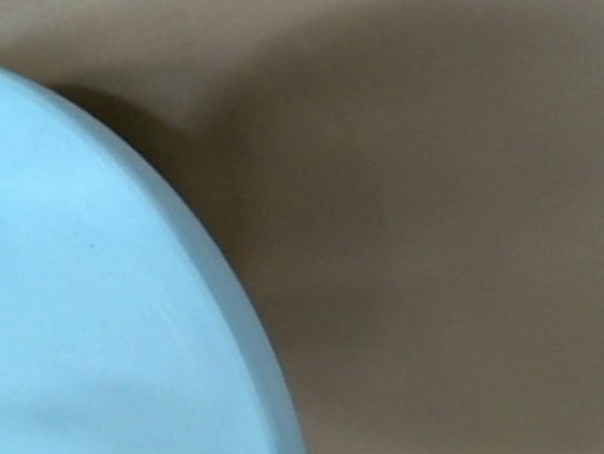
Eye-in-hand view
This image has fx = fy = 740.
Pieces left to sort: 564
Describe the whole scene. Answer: A light blue object with a smooth, curved edge fills the lower left of the view. Behind it is a plain brownish surface with soft, dark shadows. Nothing else stands out.
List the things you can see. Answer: A light blue object with a rounded edge and a plain brown surface.
Quick one: depth of the light blue plate @ (29, 366)? In centimeters, please. Answer in JSON. Answer: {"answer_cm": 22.0}
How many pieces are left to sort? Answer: 564 pieces
